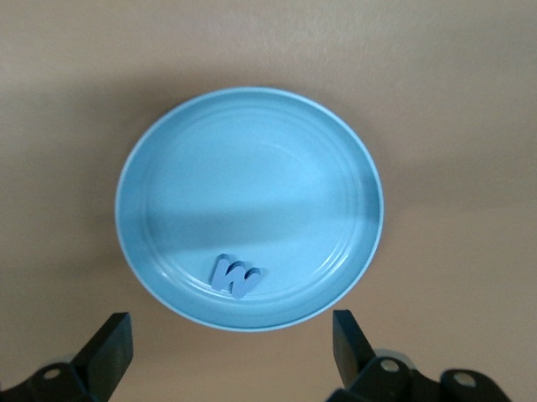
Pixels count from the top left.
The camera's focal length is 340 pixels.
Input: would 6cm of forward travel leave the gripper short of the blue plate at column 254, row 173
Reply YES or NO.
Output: YES
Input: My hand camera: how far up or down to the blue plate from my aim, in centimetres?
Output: 6.2 up
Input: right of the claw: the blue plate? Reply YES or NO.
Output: YES
